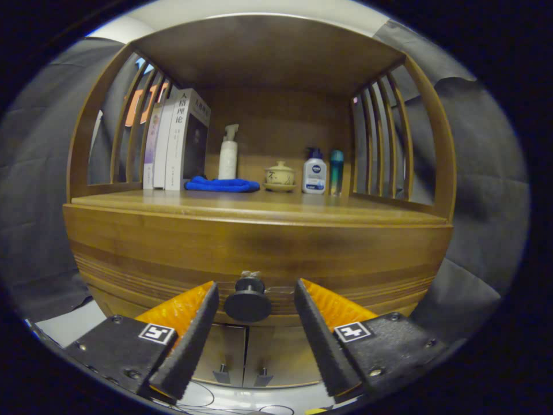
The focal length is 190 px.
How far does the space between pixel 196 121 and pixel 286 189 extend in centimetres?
28.9

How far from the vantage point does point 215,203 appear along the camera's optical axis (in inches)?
7.58

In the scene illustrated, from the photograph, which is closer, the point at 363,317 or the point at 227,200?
the point at 363,317

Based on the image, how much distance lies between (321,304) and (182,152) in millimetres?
371

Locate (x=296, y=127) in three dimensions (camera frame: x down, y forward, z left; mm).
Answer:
(-263, 484, -62)

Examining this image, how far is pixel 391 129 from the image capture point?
29.3 centimetres

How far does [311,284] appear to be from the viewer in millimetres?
139

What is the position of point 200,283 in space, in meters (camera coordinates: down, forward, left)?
(0.086, 0.156, 0.072)

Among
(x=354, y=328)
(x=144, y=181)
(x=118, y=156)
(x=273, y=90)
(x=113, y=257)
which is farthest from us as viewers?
(x=273, y=90)

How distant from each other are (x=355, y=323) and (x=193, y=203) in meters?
0.181

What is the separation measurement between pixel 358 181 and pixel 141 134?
0.566 meters

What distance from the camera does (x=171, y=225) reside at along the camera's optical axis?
0.146 meters

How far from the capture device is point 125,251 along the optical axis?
14.4 cm

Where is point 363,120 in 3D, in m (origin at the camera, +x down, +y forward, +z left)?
(-0.280, 0.429, -0.256)

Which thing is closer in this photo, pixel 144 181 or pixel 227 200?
pixel 227 200

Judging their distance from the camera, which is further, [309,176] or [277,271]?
[309,176]

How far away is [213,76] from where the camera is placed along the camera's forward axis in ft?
1.195

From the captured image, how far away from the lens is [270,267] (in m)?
0.158

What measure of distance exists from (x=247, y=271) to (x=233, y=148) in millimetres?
381

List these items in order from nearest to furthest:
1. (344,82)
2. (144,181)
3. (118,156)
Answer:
(118,156) → (144,181) → (344,82)

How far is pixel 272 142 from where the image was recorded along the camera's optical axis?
1.600 feet

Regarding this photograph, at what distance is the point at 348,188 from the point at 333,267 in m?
0.410

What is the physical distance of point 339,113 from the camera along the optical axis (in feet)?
1.579
